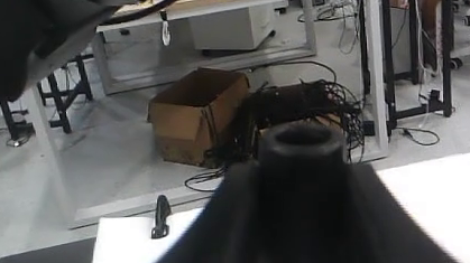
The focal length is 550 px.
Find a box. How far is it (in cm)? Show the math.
Location: (192, 114)
Edge pixels: (158, 150), (236, 72)
Apparent size = sqrt((236 - 158)^2 + (150 - 72)^2) = 110 px
Physical size ≈ 45.7 cm
Depth = focal length * physical size / apparent size = 550 * 45.7 / 110 = 228.5 cm
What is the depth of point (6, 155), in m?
2.509
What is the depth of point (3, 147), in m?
2.580
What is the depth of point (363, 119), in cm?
231.1
